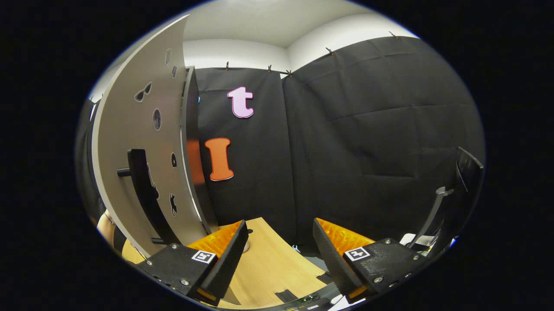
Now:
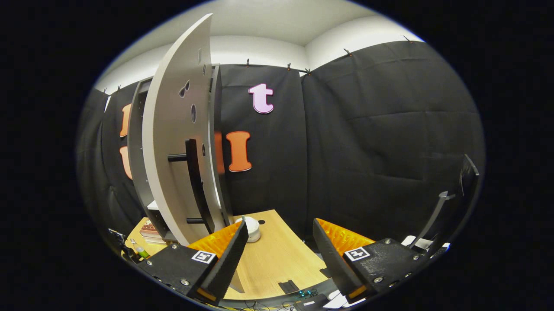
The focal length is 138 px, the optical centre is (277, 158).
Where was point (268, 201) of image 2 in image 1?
[254, 209]
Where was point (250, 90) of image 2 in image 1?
[229, 94]
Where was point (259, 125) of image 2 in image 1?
[239, 130]
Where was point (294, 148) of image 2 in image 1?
[277, 152]
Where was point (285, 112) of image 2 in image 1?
[265, 116]
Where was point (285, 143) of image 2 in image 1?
[267, 147]
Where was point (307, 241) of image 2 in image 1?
[301, 247]
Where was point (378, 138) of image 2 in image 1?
[364, 137]
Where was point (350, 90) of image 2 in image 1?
[333, 89]
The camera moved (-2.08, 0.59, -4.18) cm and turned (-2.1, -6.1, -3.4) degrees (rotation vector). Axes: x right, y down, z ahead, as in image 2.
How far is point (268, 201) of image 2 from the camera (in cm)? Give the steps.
Same point in image 1: (254, 209)
Lens distortion: too large to triangulate
Depth ≈ 107.9 cm
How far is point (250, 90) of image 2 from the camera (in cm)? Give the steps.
Same point in image 1: (229, 94)
Lens distortion: too large to triangulate
Depth ≈ 96.6 cm
